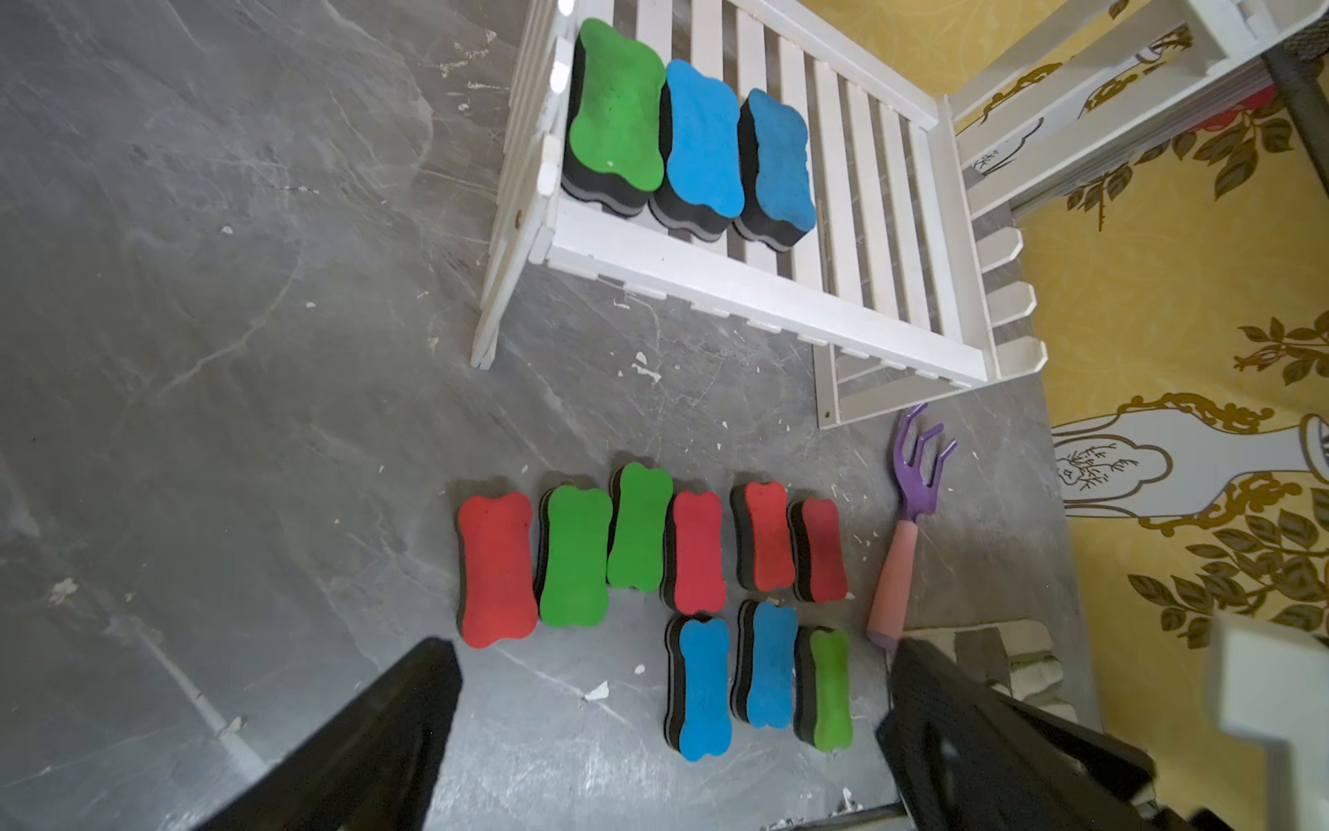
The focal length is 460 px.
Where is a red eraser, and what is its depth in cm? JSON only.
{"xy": [500, 613], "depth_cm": 24.1}
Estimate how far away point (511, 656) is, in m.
0.256
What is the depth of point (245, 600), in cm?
21.1
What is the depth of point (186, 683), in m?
0.196
